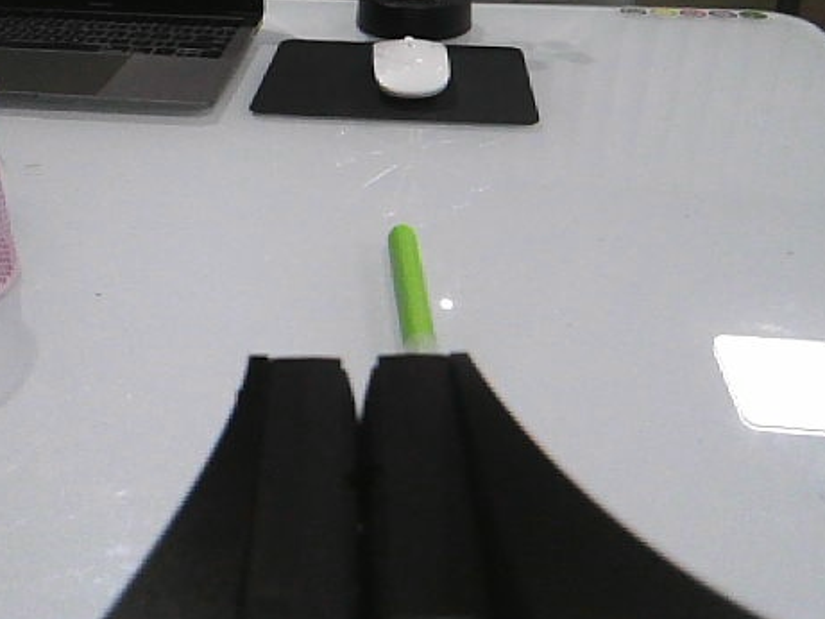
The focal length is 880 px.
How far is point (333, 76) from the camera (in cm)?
69.7
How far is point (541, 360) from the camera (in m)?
0.394
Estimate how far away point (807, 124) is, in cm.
62.5
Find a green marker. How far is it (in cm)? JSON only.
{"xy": [416, 321], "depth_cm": 39.7}
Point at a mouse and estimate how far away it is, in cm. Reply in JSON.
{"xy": [412, 67], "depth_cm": 65.8}
